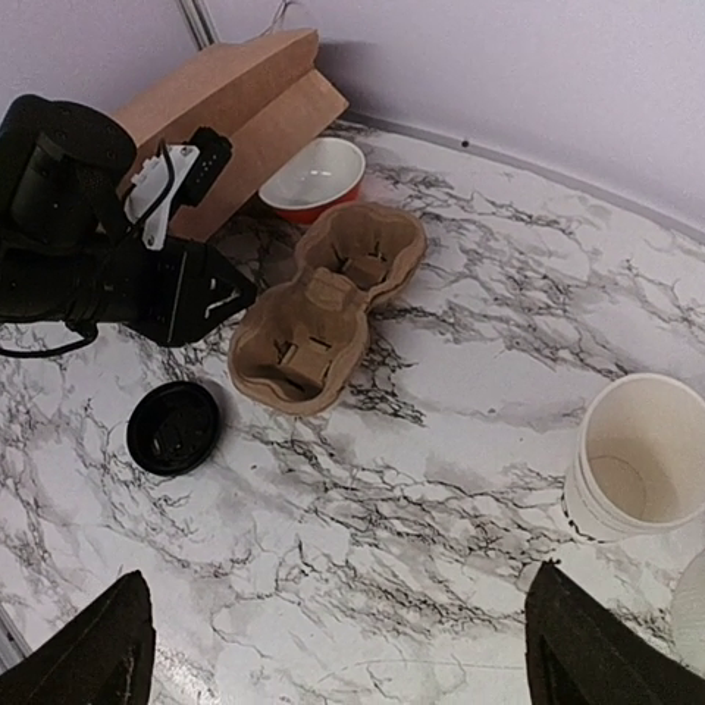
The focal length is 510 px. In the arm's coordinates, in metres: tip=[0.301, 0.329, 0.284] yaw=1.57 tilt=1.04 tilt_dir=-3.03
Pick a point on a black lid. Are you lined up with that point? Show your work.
Black lid: pixel (175, 422)
Going straight down, the gripper lands at: (414, 628)
Gap right in the image ~ -0.202 m
Gap up in the image ~ 0.181 m
Image right, in the arm's axes = (cos(yaw), sin(yaw)) = (cos(1.57), sin(1.57)) = (0.001, 1.000)
Image up, in the arm's axes = (-sin(yaw), cos(yaw)) = (-1.000, 0.001)
Move = gap right * image right + gap up * image up = -0.202 * (0.001, 1.000) + 0.181 * (-1.000, 0.001) = (-0.181, -0.202) m
Target = tip + move = (0.301, 0.329) + (-0.181, -0.202) = (0.120, 0.127) m
Length of the move = sqrt((-0.181)**2 + (-0.202)**2) = 0.271 m
Lined up (within 0.02 m)? 0.271 >= 0.02, so no
